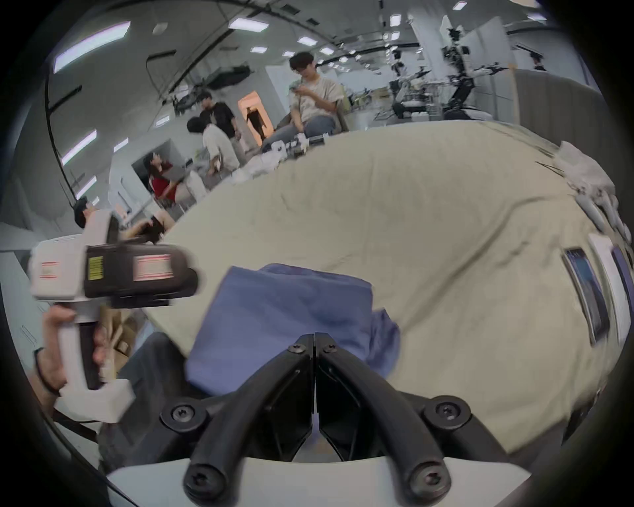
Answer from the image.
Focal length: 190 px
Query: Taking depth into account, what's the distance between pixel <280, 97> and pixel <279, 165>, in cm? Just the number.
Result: 693.6
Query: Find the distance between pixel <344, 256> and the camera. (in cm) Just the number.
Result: 26.8
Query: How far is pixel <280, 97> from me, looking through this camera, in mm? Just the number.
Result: 5178
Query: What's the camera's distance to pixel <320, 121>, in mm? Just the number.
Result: 1146
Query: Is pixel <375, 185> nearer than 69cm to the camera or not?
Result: yes
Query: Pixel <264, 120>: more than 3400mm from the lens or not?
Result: yes
